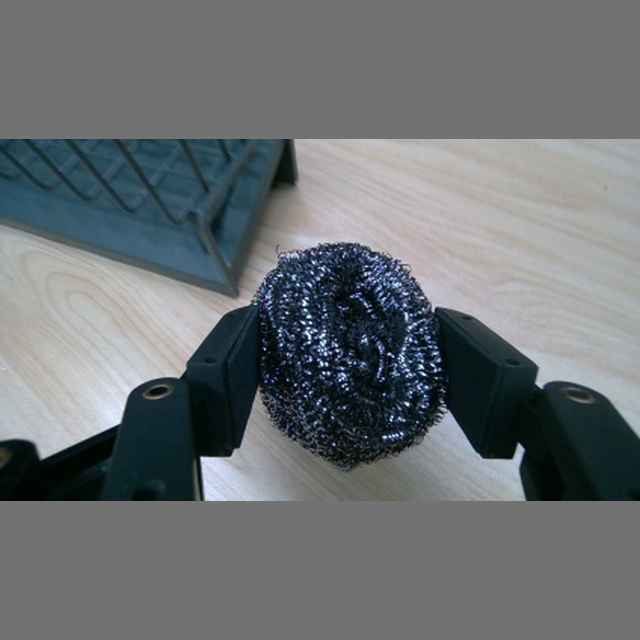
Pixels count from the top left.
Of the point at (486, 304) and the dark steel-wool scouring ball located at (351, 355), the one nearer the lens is the dark steel-wool scouring ball located at (351, 355).
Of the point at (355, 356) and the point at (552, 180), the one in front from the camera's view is the point at (355, 356).
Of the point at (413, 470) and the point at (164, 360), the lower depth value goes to the point at (413, 470).
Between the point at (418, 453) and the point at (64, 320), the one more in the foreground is the point at (418, 453).
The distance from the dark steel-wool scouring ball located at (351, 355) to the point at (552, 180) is 21.0 centimeters.
